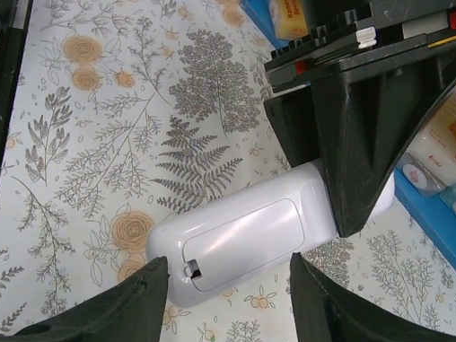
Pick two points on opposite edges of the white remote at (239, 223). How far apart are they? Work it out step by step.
Actual size ≈ 4.1 cm
Edges: (227, 195), (261, 272)
Size in pixels = √((261 - 227)² + (272 - 195)²) = 84 px
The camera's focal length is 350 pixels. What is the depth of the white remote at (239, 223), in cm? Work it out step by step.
Distance = focal length × actual size / size in pixels = 350 × 4.1 / 84 = 17.1 cm
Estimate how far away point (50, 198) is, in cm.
30.6
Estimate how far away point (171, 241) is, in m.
0.159
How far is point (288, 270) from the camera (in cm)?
34.5
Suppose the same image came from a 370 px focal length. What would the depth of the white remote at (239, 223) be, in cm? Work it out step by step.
Distance = focal length × actual size / size in pixels = 370 × 4.1 / 84 = 18.1 cm
